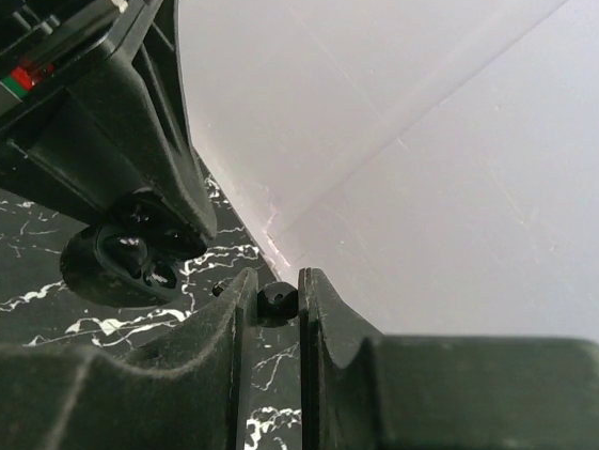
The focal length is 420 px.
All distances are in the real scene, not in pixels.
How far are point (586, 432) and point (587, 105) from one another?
494mm

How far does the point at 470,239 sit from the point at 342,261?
166 millimetres

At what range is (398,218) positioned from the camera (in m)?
0.53

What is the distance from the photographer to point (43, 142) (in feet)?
0.49

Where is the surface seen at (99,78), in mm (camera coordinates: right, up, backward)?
(-61, 45, -128)

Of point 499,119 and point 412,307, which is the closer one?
point 499,119

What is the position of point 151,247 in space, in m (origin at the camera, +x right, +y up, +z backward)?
(-0.062, -0.009, -0.175)

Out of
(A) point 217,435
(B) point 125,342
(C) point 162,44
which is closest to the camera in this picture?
(A) point 217,435

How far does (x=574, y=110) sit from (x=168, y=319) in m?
0.46

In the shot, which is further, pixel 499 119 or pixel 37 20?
pixel 499 119

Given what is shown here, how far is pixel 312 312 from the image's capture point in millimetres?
97

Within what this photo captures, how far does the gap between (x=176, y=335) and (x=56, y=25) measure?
3.85 inches

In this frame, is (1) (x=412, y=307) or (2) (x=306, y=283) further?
(1) (x=412, y=307)

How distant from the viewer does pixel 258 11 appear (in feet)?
1.98

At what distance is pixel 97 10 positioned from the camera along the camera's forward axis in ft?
0.39

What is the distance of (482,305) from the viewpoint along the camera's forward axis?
1.582ft

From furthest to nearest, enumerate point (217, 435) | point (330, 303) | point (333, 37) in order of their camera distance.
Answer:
1. point (333, 37)
2. point (330, 303)
3. point (217, 435)

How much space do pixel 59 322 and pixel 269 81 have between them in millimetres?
422

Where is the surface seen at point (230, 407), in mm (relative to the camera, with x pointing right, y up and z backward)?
(-11, -30, -68)

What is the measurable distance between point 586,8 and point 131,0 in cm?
46.1

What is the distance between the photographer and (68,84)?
12.8 centimetres

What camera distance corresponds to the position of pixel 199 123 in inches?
26.30

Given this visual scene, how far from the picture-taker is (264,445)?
1.273ft
